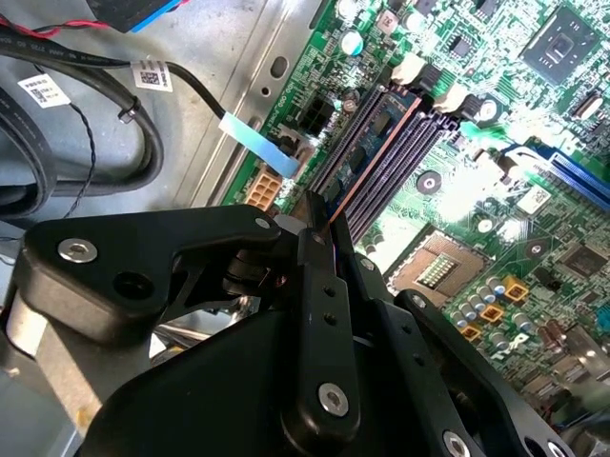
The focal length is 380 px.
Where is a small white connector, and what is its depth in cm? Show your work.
Position in the image: (264, 187)
Edge pixels: (252, 182), (276, 196)
Apparent size = sqrt((276 - 252)^2 + (196 - 182)^2) = 28 px
Physical size ≈ 1.2 cm
Distance from the camera = focal length * physical size / apparent size = 380 * 1.2 / 28 = 16.3 cm
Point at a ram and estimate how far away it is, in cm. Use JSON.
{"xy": [374, 133], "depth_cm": 15.8}
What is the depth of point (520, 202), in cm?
18.6
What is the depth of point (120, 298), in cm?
6.4
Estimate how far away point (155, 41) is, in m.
0.161
